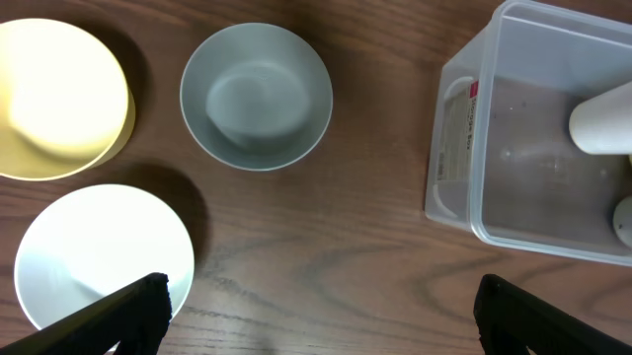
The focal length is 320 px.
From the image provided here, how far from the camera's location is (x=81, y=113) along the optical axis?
274mm

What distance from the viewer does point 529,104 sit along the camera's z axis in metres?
0.344

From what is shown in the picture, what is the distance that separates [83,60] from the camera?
26.2cm

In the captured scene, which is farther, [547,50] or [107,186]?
[547,50]

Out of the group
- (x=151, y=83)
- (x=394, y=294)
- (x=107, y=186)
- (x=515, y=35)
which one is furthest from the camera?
(x=394, y=294)

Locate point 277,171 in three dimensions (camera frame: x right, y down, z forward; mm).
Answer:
(-37, -7, 300)

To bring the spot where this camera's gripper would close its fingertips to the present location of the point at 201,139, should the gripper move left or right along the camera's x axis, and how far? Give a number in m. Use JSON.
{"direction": "left", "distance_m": 0.090}

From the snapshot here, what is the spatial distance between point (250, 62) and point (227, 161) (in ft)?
0.328

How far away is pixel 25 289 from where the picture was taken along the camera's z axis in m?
0.228

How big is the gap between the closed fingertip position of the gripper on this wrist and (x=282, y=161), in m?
0.185

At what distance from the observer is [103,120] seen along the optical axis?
27.6 cm

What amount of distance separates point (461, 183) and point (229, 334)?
0.769 feet

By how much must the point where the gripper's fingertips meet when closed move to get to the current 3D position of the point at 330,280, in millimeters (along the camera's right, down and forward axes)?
(13, 63, 206)

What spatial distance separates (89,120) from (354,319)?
11.72 inches

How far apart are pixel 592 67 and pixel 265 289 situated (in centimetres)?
36.4

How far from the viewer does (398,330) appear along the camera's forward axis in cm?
30.9

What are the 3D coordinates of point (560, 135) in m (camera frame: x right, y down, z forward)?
(0.266, -0.047, 0.348)

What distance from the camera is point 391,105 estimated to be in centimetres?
32.1

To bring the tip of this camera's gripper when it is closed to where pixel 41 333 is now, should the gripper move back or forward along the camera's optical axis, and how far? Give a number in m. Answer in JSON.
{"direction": "back", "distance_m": 0.034}

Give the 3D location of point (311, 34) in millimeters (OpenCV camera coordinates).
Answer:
(-6, -141, 312)

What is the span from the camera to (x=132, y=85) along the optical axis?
28.3cm

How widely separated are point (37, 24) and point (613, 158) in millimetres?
560

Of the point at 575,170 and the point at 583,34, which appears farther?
the point at 575,170

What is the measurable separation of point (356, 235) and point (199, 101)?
0.187 m

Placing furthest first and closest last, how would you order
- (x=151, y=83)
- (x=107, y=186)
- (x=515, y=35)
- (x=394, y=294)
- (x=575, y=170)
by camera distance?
(x=575, y=170), (x=394, y=294), (x=151, y=83), (x=515, y=35), (x=107, y=186)

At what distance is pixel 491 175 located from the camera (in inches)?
13.09
